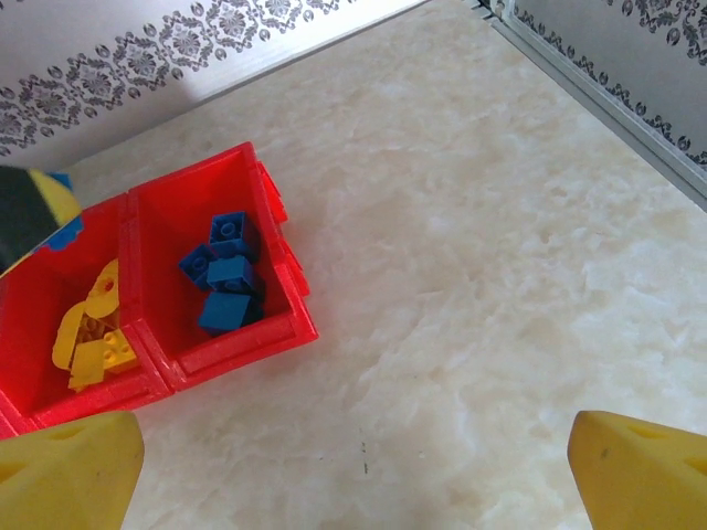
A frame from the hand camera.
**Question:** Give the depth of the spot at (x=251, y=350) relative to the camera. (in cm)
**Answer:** The camera sees the spot at (x=251, y=350) at a depth of 33.1 cm.

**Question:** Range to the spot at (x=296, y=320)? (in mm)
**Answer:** The spot at (x=296, y=320) lies at roughly 324 mm from the camera.

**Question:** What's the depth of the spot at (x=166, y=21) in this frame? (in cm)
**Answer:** Measured from the camera, the spot at (x=166, y=21) is 49.0 cm away.

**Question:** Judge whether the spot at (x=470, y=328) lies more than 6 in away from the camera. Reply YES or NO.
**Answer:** YES

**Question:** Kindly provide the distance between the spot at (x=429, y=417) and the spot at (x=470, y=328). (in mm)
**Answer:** A string stretched from the spot at (x=429, y=417) to the spot at (x=470, y=328) would measure 75 mm.

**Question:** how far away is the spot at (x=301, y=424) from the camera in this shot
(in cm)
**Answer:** The spot at (x=301, y=424) appears at a camera distance of 32.8 cm.

